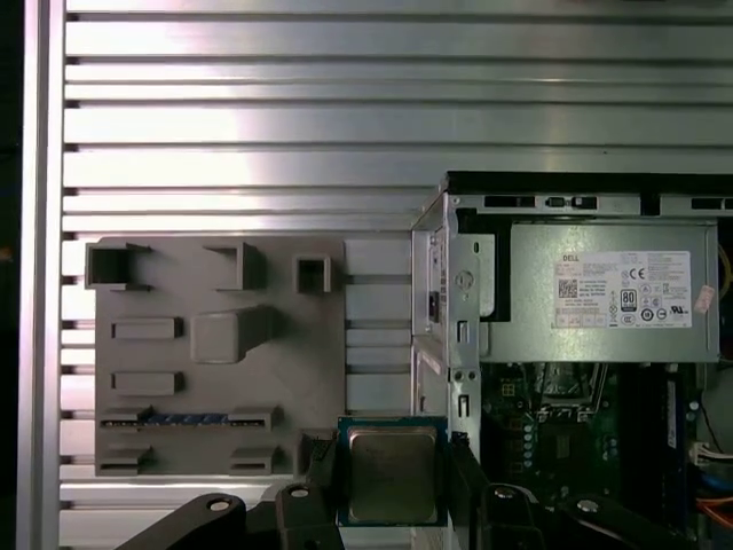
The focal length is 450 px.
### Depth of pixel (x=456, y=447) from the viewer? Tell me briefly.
14.4 centimeters from the camera.

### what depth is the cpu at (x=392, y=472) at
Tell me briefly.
Estimated at 14.7 centimeters.

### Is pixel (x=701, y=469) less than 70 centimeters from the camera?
yes

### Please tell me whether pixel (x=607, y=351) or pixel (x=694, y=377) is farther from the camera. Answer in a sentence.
The farther one is pixel (x=694, y=377).

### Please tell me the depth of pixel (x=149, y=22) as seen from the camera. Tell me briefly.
About 40.9 centimeters from the camera.

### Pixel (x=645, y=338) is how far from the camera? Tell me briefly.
Roughly 24.8 centimeters.

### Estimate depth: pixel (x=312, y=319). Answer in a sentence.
It's roughly 39.7 centimeters from the lens.

